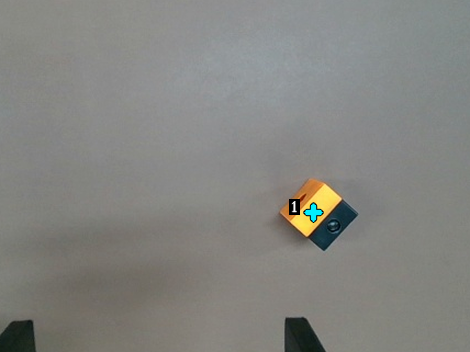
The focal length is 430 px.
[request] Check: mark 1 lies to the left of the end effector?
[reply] Nope.
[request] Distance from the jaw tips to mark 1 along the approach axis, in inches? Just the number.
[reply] 16.0
